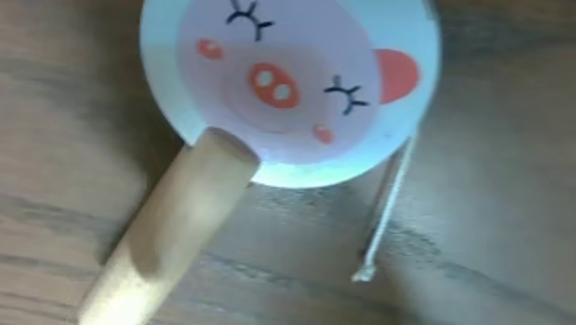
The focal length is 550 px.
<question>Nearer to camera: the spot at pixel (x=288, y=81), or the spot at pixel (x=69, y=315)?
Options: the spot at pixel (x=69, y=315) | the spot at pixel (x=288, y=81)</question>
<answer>the spot at pixel (x=288, y=81)</answer>
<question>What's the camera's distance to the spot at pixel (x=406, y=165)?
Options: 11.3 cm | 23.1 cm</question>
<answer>11.3 cm</answer>
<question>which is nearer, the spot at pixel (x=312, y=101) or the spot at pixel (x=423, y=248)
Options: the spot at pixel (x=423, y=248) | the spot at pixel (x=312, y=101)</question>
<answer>the spot at pixel (x=312, y=101)</answer>
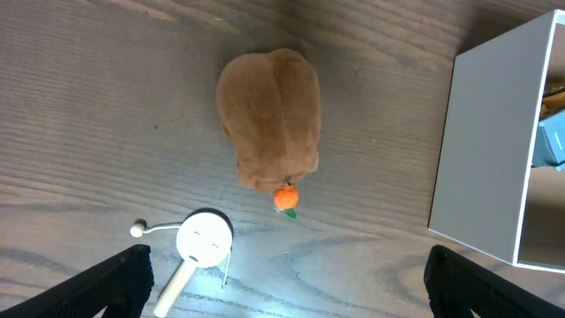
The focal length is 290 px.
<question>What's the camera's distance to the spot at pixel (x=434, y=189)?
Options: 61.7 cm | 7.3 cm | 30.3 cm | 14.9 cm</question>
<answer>30.3 cm</answer>
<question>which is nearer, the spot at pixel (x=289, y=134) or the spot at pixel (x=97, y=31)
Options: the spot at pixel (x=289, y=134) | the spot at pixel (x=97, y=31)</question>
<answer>the spot at pixel (x=289, y=134)</answer>
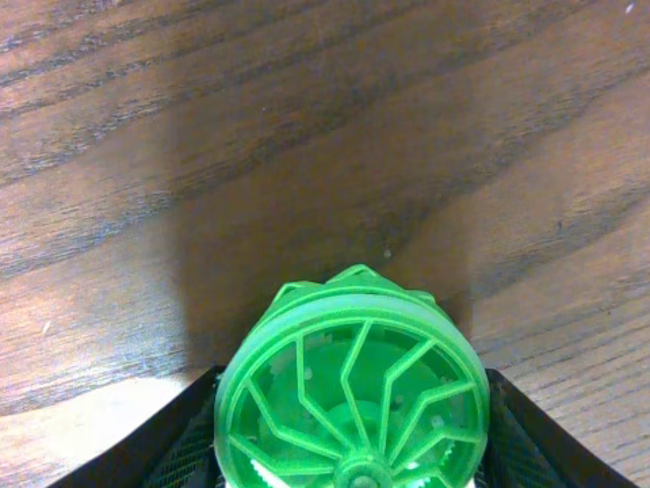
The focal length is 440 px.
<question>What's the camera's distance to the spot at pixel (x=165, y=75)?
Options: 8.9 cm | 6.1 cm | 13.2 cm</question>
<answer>8.9 cm</answer>
